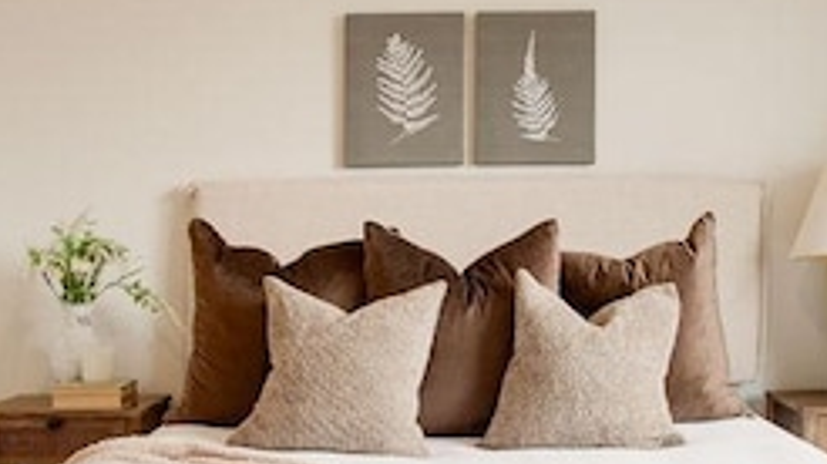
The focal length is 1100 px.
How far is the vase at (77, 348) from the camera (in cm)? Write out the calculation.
Endpoints: (89, 303), (89, 384)
Physical size: about 25.1 cm
Size in the image = 384 - 303 = 81 px
Depth = focal length * physical size / size in the image = 1100 * 25.1 / 81 = 340.9 cm
